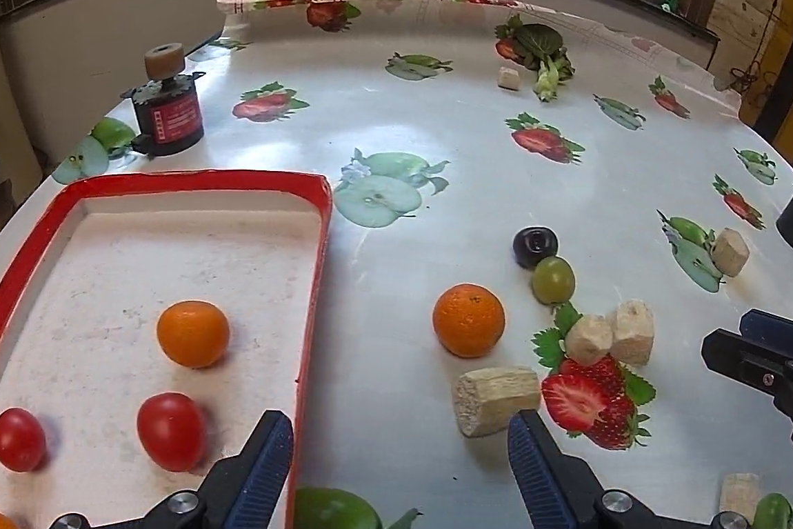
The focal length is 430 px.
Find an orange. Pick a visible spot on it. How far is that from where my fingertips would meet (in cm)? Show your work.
Where the fingertips would meet: at (398, 418), depth ≈ 13.1 cm
Orange: at (467, 319), depth ≈ 19.8 cm
Ahead = object depth − fingertip depth = 19.8 − 13.1 = 6.7 cm
Right of the fingertips ≈ 3.2 cm
Down from the fingertips ≈ -2.9 cm
Straight-line distance = √(ahead² + right² + down²) = √(6.7² + 3.2² + (-2.9)²) = 8.0 cm
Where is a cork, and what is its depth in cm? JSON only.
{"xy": [495, 401], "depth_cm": 17.5}
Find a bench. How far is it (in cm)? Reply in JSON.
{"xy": [456, 145], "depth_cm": 33.9}
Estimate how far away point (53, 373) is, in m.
0.177
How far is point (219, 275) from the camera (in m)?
0.229
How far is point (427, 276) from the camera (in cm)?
24.7
